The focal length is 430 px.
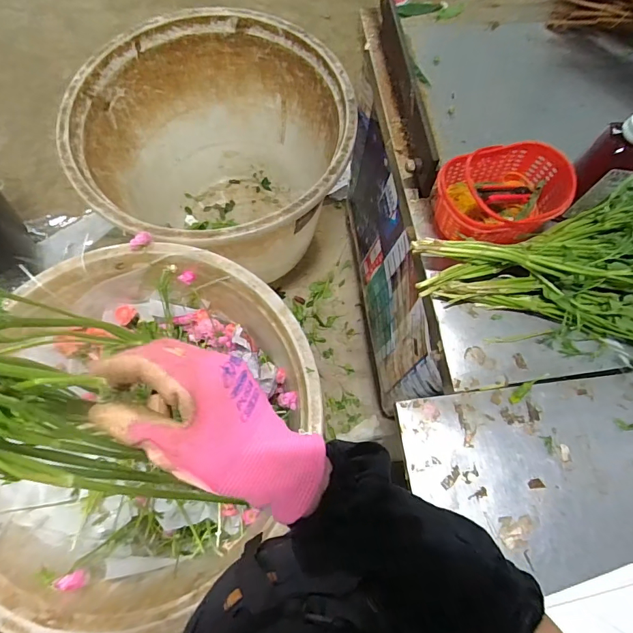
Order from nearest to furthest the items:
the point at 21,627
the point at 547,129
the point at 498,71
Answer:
the point at 21,627 < the point at 498,71 < the point at 547,129

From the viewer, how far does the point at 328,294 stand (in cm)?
153.9

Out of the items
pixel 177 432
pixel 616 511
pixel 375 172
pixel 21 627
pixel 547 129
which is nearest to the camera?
pixel 177 432

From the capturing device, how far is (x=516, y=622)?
0.908 feet

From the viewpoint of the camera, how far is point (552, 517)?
1.911 feet

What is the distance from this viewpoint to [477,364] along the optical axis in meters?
0.661

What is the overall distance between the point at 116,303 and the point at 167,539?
592 mm

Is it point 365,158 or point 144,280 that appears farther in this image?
point 365,158

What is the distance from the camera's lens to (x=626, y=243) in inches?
25.38

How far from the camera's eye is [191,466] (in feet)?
0.759

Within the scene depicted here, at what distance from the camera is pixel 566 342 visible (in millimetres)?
672

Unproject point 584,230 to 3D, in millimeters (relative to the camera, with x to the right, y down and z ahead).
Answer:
(433, -140, 696)

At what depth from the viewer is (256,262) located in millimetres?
1460

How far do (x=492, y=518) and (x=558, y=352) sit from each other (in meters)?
0.274

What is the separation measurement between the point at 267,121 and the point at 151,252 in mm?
846

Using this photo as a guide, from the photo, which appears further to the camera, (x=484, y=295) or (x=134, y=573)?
(x=134, y=573)

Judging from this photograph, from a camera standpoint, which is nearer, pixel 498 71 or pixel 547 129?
pixel 498 71

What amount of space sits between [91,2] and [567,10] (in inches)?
85.81

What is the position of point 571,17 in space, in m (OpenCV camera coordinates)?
(0.547, -0.640, 0.921)

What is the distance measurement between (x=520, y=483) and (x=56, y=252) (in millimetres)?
1629

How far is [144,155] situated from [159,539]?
1.197 meters

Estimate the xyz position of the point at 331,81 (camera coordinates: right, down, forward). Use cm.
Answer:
(4.3, -65.3, 119.6)

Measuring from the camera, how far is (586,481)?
24.06 inches
